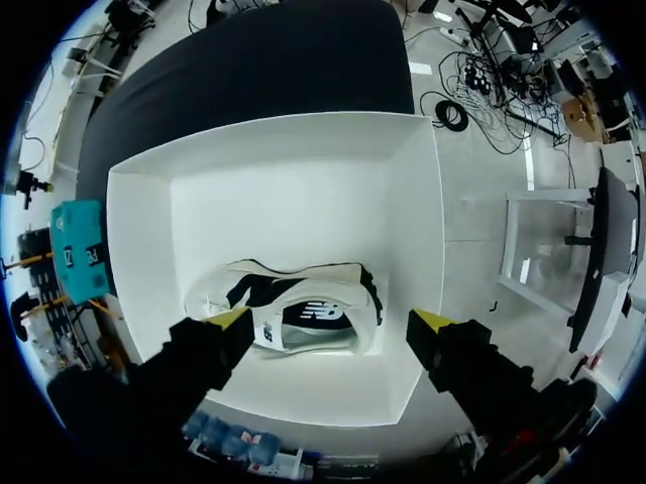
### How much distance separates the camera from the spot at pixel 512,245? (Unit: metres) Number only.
0.914

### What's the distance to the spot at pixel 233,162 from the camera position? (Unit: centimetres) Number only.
26.4

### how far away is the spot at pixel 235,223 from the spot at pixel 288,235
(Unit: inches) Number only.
3.3

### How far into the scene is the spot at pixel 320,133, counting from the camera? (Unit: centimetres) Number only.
17.0

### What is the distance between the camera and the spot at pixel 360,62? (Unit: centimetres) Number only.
24.4

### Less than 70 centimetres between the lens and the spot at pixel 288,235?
Yes

